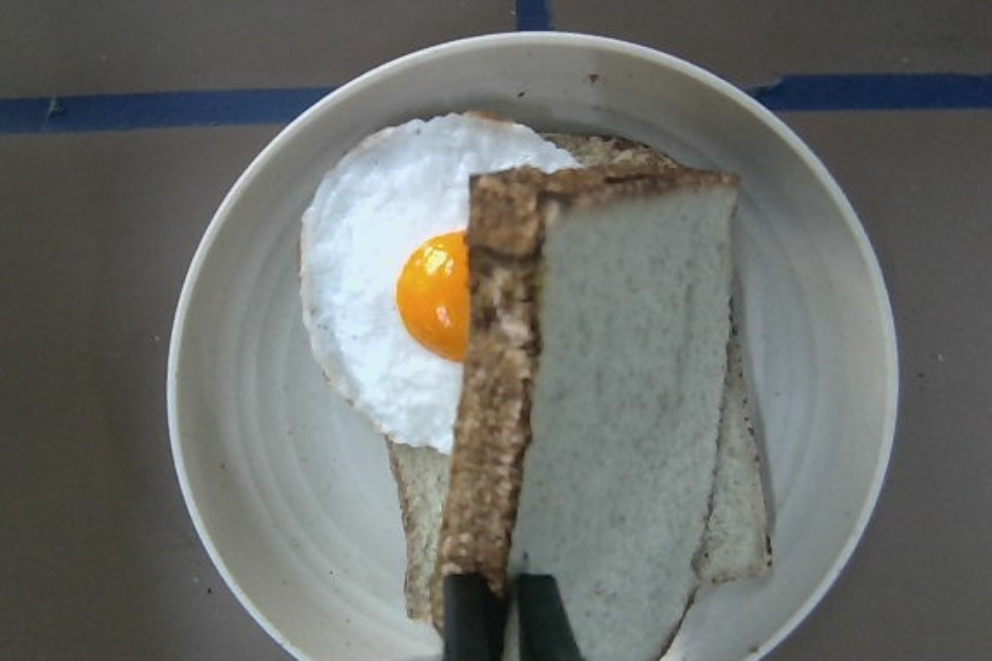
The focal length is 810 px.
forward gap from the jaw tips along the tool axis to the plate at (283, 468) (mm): 83
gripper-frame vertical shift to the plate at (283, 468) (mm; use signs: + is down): -8
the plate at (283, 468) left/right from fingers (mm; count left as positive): 60
